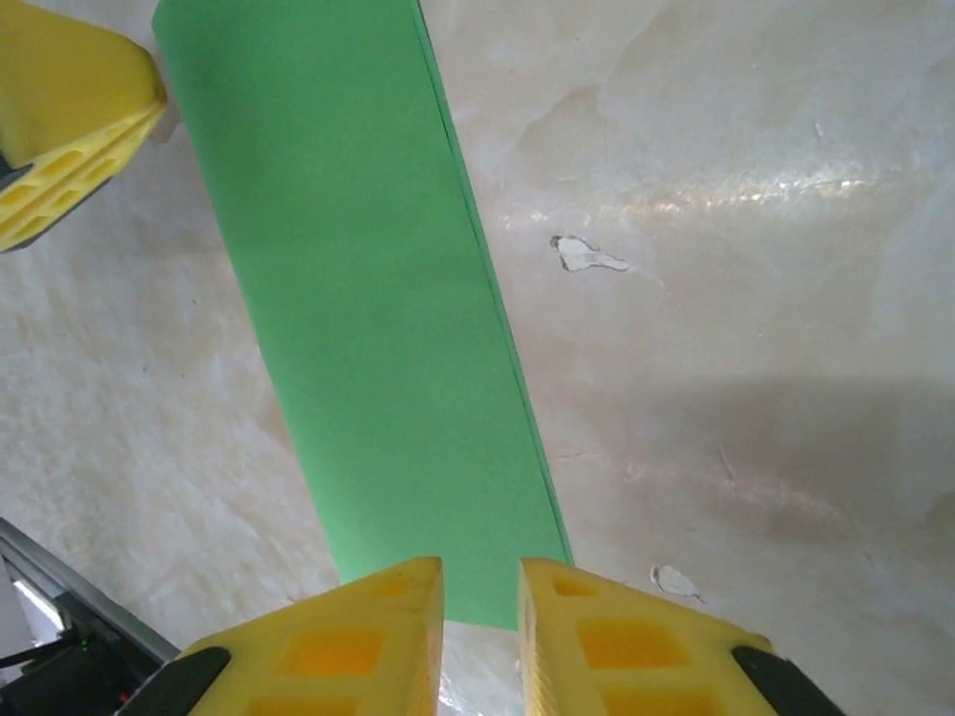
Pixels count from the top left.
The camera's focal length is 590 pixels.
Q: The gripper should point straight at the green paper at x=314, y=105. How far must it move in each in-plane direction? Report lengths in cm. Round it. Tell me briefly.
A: Shift it 4cm to the left and 7cm up.
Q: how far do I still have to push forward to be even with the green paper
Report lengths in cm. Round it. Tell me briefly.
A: About 10cm along the axis.
